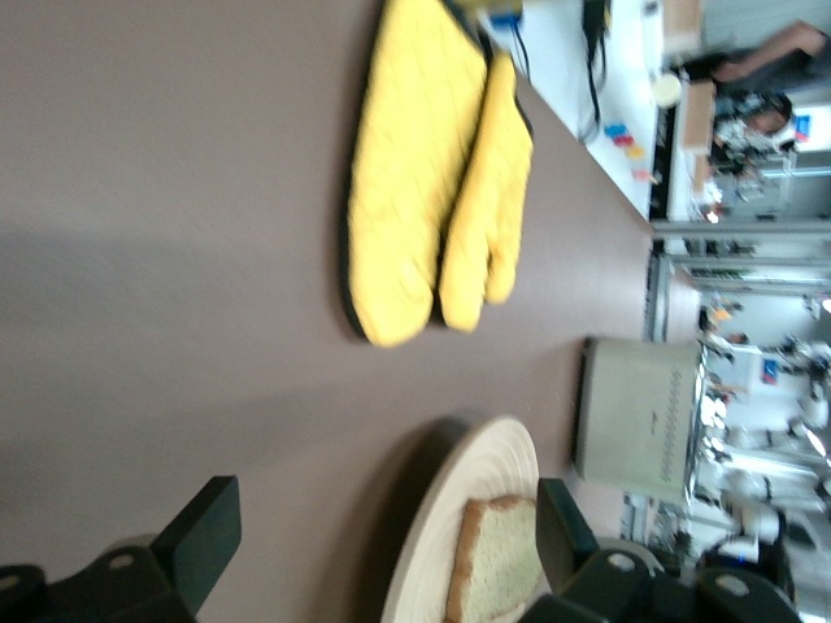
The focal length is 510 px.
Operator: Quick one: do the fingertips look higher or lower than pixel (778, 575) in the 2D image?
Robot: In the 2D image, the fingertips appear higher than pixel (778, 575).
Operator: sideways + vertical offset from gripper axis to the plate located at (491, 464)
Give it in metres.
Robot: Aligning the claw with the plate located at (491, 464) in the gripper's frame takes 0.073 m right and 0.090 m down.
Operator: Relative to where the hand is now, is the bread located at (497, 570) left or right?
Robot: Measured against the claw, the bread located at (497, 570) lies right.
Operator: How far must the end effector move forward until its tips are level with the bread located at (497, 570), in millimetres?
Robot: Looking down the gripper's axis, the fingertips are behind the bread located at (497, 570) by 272 mm.
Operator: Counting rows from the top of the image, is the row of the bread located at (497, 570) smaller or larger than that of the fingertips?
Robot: The row number is larger for the bread located at (497, 570).
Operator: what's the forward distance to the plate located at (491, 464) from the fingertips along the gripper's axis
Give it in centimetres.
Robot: The gripper's remaining advance to be level with the plate located at (491, 464) is 26.9 cm.
